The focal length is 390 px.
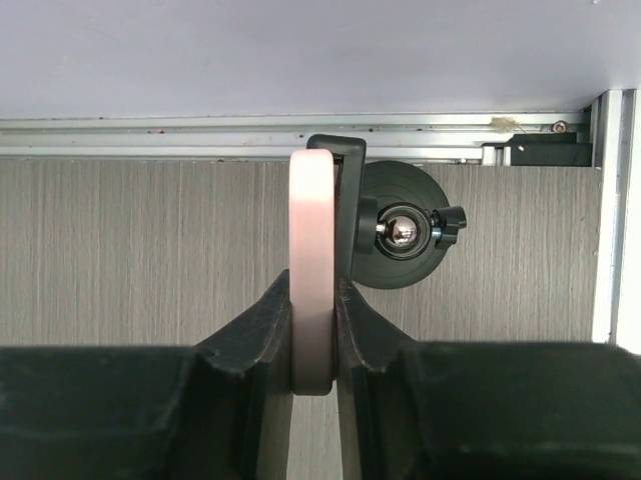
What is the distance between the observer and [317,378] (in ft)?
0.37

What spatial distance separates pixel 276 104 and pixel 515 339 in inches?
11.73

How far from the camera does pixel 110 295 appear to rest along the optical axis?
42.0cm

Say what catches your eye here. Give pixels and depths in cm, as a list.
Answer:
- metal wall rail (301, 129): 39.8 cm
- phone (311, 271): 11.4 cm

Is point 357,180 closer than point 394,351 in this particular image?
No

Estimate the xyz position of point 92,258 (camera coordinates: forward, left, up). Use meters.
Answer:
(0.424, 0.250, -0.021)

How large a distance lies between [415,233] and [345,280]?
150mm

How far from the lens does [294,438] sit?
376mm

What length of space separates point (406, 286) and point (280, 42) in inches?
8.53

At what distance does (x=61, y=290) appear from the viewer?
434 millimetres

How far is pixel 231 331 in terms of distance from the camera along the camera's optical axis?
9.0 cm

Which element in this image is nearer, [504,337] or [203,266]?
[504,337]

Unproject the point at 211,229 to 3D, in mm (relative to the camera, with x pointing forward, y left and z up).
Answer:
(394, 111, 10)

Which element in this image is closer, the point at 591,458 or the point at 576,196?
the point at 591,458

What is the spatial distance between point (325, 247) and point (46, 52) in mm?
280

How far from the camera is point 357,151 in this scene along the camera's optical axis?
21.1cm

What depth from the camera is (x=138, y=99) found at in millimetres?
367

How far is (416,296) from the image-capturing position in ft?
1.15
